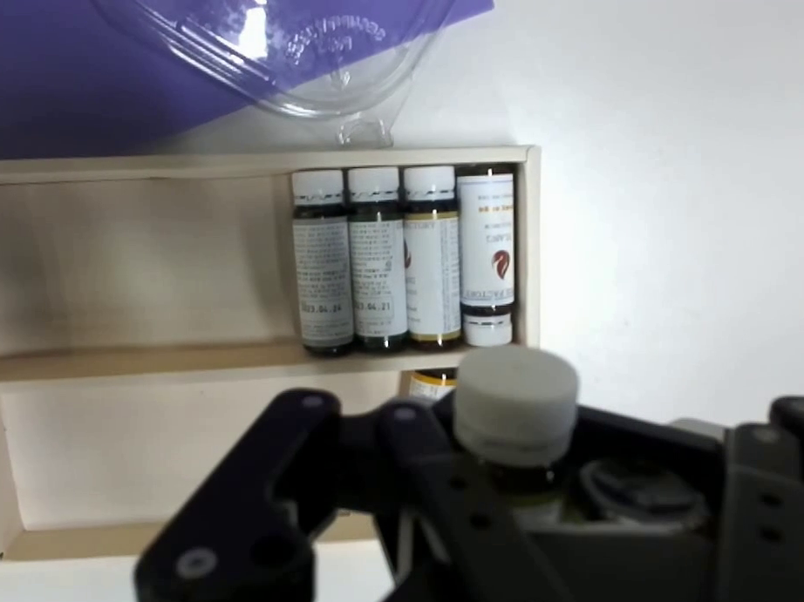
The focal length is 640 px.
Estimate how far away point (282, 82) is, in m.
0.280
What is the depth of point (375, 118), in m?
0.284
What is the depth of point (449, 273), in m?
0.280
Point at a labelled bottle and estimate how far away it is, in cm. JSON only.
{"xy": [320, 225], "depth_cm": 27.2}
